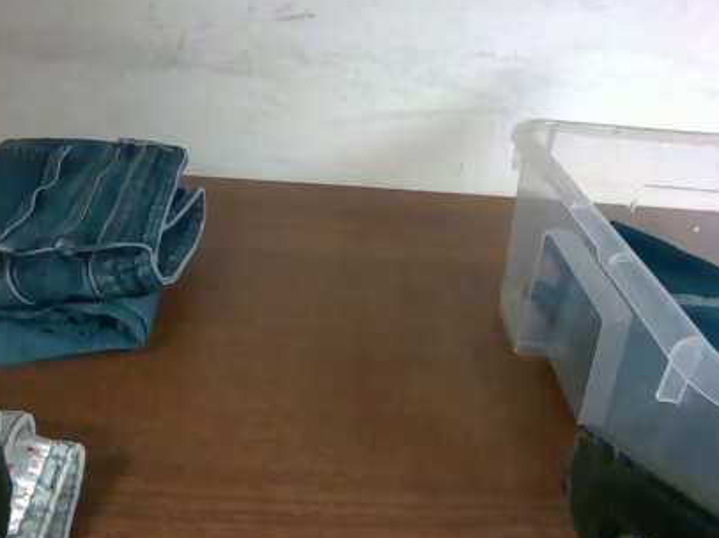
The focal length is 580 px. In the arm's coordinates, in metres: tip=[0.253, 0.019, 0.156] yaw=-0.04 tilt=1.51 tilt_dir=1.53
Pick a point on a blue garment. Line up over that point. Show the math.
Blue garment: at (16, 273)
Where the gripper would land: below the picture
Gap right in the picture ≈ -0.161 m
Gap up in the picture ≈ 0.229 m
Picture right, in the arm's axes = (cos(yaw), sin(yaw)) = (cos(-0.04), sin(-0.04)) = (0.999, -0.040)
Picture up, in the arm's axes = (-sin(yaw), cos(yaw)) = (0.040, 0.999)
Move = gap right × picture right + gap up × picture up = -0.161 × (0.999, -0.040) + 0.229 × (0.040, 0.999) = (-0.152, 0.235) m
Goal = tip + move = (0.253, 0.019) + (-0.152, 0.235) = (0.101, 0.254) m
Distance to move = √((-0.152)² + 0.235²) = 0.280 m
Already lined up (within 0.02 m)? 0.280 ≥ 0.02, so no
